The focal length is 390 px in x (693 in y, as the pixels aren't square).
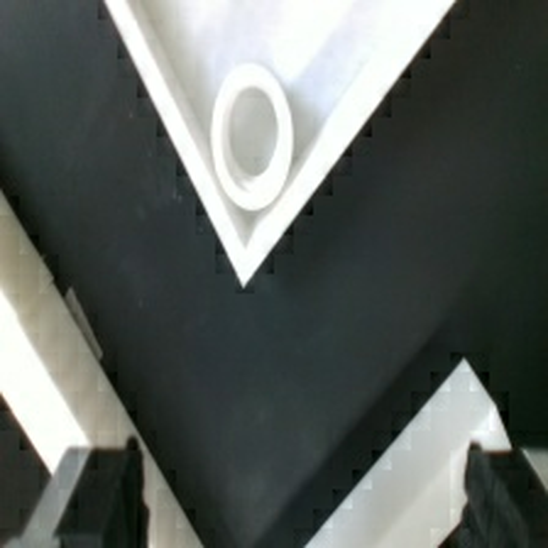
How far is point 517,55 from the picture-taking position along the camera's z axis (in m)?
0.182

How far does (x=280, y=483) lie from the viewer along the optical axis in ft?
0.703

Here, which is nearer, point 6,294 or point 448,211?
point 6,294

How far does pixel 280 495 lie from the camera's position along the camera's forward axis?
8.49 inches

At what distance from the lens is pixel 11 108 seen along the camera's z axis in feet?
0.580

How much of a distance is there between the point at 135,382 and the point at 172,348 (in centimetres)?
2.2

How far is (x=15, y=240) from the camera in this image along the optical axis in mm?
177

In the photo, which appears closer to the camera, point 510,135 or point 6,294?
point 6,294

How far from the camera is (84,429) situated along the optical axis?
17.4cm

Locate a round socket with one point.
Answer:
(253,128)

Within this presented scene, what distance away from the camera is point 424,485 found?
184 mm

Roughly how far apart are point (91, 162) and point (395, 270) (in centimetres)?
15.0

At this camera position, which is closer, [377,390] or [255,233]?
[255,233]

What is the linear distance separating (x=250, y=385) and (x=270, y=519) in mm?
48

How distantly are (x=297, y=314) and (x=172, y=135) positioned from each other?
81mm

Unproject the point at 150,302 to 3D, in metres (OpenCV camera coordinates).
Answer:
(-0.064, 0.009, 0.194)

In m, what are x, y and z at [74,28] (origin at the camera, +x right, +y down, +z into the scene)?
(-0.090, -0.060, 0.172)

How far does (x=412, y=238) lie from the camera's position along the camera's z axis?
0.194m
